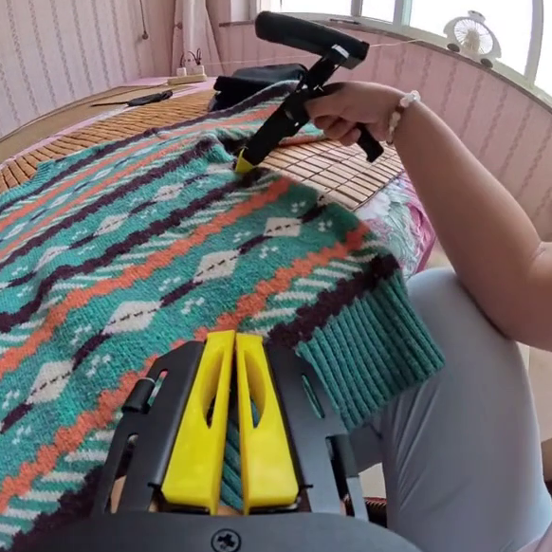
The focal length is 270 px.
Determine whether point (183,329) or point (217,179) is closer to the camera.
Point (183,329).

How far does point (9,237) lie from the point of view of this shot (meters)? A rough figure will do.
0.25 meters.

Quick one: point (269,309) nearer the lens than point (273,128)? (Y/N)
Y.

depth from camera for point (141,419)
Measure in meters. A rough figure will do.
0.07 meters.

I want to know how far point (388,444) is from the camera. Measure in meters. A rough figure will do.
0.25 meters.

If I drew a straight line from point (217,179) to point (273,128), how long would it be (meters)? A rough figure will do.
0.09 meters.

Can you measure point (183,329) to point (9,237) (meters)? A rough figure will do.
0.32 meters.

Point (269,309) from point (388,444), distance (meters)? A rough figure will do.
0.21 meters.

